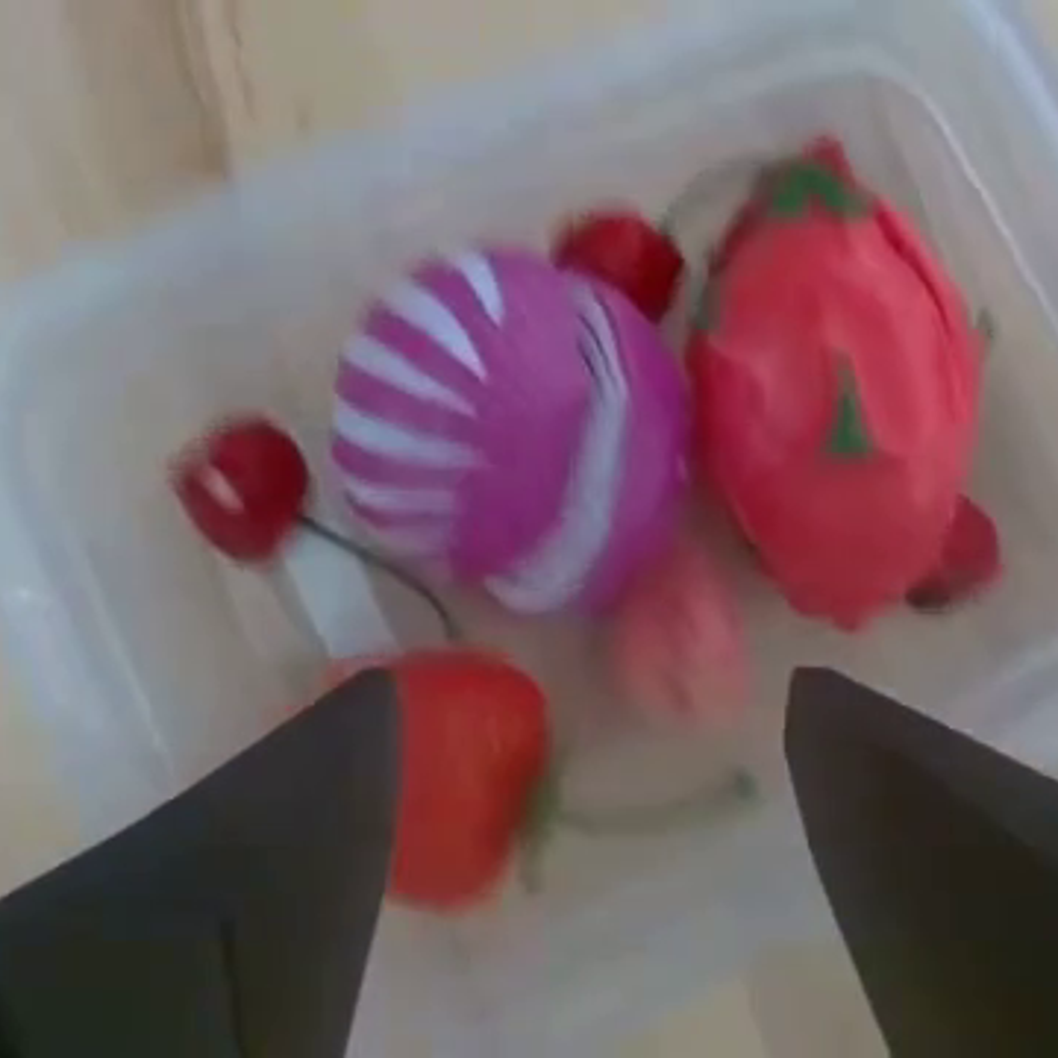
which one is shorter in length in real life, the red fruit at column 242, row 474 or the striped ball?
[a] the striped ball [b] the red fruit

b

Which direction, right or left, would a robot push the striped ball to get it to the red fruit at column 242, row 474?
[a] right [b] left

b

